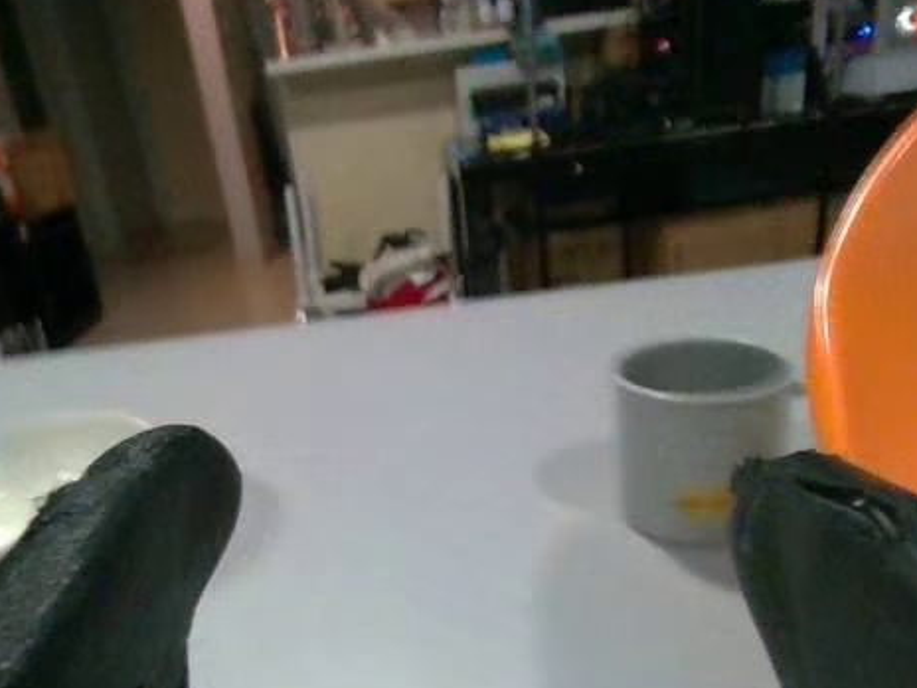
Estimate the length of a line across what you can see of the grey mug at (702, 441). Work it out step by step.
Actual span ≈ 7.3 cm
Endpoints: (617, 441), (787, 441)
Span in the image = 787 − 617 = 170 px
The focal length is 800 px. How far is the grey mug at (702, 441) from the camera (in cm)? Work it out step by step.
Distance = focal length × actual span ÷ span in the image = 800 × 7.3 ÷ 170 = 34.4 cm
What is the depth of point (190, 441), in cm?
9.3
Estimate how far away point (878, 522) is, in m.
0.070
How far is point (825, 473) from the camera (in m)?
0.079
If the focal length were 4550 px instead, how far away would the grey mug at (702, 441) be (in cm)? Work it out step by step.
Distance = focal length × actual span ÷ span in the image = 4550 × 7.3 ÷ 170 = 195.4 cm
